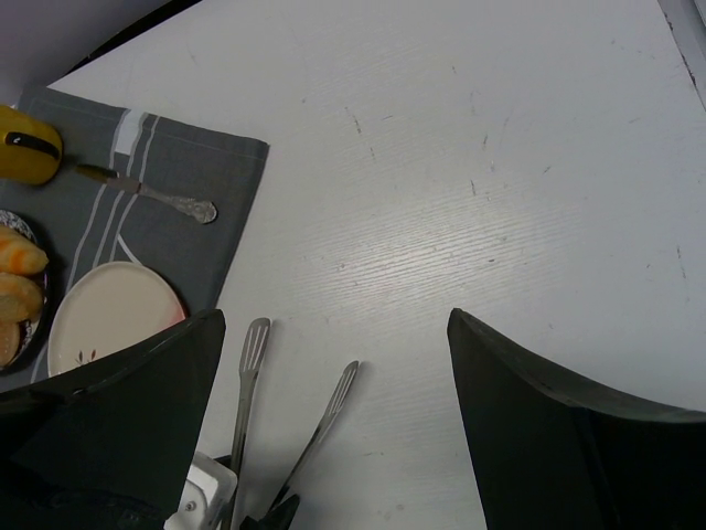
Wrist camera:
[request] How far from the camera would you say the point at <56, 423> is, in centimetres? Just the number.
[reply] 6.3
[request] Range to the point at <664, 110>, in centimetres? Just the number.
[reply] 35.2
[request] what depth is the point at <414, 286> at
(Unit: centimetres) Just the number.
[reply] 40.2
[request] Let me know whether the point at <434, 447> is farther from the camera than 82 cm. Yes or no?
[reply] No
[request] How far is the point at <125, 247> to the point at <156, 194>, in centimetres? Just the number.
[reply] 7.3
[request] Determine whether the point at <125, 247> is located at a distance greater than 21 cm from the camera. Yes or no?
[reply] Yes
